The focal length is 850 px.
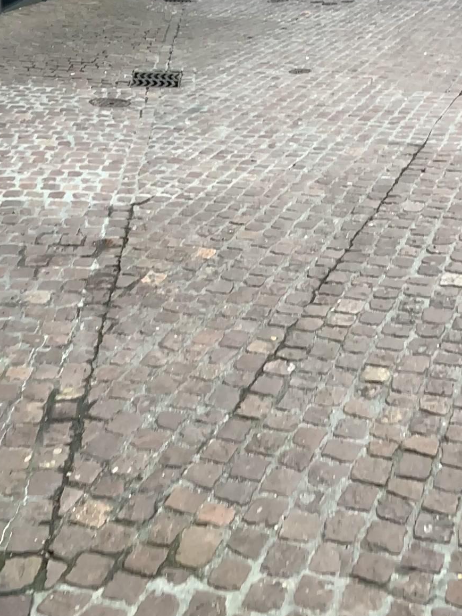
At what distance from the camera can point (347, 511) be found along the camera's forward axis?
7.17 feet

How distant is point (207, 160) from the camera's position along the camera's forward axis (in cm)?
470

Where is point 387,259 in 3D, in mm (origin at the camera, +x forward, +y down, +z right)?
(3472, -196, 644)

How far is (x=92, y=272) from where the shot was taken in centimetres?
353

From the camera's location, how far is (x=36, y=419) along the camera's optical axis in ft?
8.63

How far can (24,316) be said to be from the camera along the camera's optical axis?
3.21 metres

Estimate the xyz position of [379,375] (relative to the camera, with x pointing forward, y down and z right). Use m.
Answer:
(2.71, 0.21, 0.47)

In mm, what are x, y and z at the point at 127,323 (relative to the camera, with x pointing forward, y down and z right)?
(3141, 56, -375)

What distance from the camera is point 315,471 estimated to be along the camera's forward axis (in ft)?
7.66

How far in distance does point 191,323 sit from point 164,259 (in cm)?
58

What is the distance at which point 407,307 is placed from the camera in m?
3.10

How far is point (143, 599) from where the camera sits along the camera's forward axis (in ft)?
6.55

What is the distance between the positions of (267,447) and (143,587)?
0.57 metres

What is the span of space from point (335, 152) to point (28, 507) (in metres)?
2.98

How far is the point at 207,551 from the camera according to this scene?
2.11m
